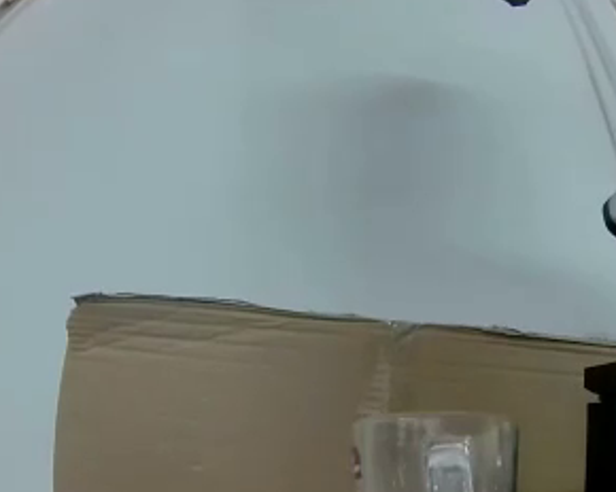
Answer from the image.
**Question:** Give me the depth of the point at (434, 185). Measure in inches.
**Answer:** 13.5 inches

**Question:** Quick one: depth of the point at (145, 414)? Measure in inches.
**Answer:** 9.4 inches

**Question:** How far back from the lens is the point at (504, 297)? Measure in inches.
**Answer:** 10.1 inches

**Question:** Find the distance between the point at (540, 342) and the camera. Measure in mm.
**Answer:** 186 millimeters

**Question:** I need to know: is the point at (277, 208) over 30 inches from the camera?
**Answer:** Nope

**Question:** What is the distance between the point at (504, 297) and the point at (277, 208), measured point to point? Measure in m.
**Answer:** 0.251 meters

